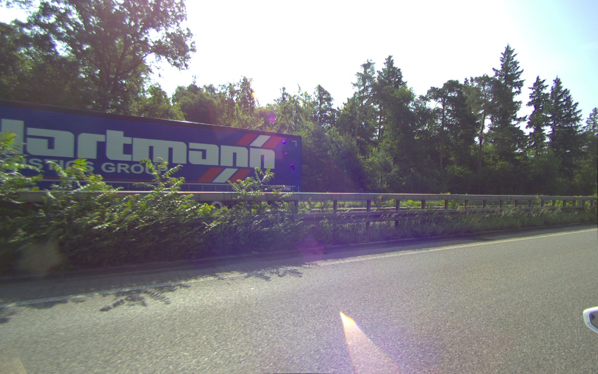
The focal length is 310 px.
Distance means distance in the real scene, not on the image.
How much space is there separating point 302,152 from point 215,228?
10.0 meters

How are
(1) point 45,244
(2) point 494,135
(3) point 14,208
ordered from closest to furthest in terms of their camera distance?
(1) point 45,244, (3) point 14,208, (2) point 494,135

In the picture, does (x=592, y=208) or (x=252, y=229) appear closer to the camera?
(x=252, y=229)

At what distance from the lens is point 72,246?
515 centimetres

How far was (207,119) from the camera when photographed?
56.1 metres

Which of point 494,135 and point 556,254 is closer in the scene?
point 556,254

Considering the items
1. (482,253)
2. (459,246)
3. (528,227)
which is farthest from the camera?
(528,227)

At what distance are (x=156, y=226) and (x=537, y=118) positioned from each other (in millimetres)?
96047

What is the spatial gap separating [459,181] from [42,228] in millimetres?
60965

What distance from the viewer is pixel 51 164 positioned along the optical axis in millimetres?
5295

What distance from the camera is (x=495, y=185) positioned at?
2402 inches

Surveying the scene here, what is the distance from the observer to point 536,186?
68.0 m

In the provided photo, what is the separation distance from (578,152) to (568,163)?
315 centimetres

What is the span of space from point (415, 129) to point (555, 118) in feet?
143

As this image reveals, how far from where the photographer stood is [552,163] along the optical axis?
66.3 metres

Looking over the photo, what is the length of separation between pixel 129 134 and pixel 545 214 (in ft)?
59.0

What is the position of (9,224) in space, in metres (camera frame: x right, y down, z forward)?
(-4.72, 0.55, 4.96)

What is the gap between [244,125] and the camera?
35987mm

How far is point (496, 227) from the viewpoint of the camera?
11714 mm

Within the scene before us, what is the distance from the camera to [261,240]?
675 cm

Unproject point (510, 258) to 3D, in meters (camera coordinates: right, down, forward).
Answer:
(4.74, 1.50, 6.95)

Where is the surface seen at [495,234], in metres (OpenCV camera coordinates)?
(6.88, 1.53, 10.84)
